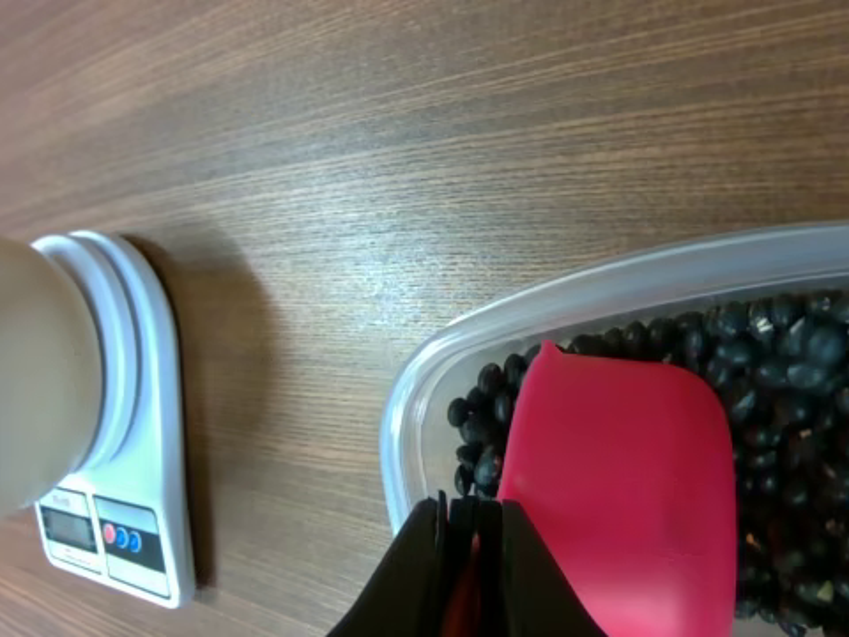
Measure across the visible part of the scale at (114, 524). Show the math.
Physical size ≈ 21.5 cm
Edges: (93, 233), (118, 587)
Size in pixels = sqrt((118 - 93)^2 + (587 - 233)^2) = 355 px
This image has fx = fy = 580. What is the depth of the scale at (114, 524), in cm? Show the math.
Depth = focal length * physical size / size in pixels = 580 * 21.5 / 355 = 35.1 cm
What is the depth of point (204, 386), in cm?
32.5
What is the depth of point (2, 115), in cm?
43.5
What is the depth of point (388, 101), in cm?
25.4
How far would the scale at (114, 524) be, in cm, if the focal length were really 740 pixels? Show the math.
Depth = focal length * physical size / size in pixels = 740 * 21.5 / 355 = 44.8 cm
